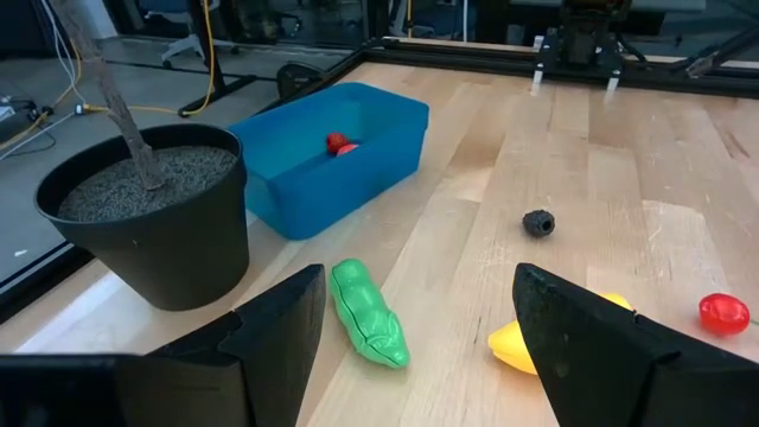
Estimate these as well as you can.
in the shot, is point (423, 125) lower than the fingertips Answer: No.
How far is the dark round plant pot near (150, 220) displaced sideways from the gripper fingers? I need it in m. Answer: 0.14 metres left, approximately.
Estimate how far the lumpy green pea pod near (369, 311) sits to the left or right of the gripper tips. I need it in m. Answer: Best guess: 0.02 metres left.
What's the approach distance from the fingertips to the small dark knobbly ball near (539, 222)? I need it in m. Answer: Around 0.20 metres to go.
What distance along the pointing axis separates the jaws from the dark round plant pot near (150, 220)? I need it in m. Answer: I'd say 0.10 metres.
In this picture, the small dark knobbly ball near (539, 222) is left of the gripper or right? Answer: The small dark knobbly ball near (539, 222)? right.
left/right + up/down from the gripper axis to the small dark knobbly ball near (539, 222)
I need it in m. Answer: It's 0.12 metres right and 0.05 metres down in the gripper's frame.
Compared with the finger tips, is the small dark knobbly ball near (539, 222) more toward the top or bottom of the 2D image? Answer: The small dark knobbly ball near (539, 222) is nearer the top of the 2D image than the finger tips.
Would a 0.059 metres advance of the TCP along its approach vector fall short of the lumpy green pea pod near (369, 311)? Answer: yes
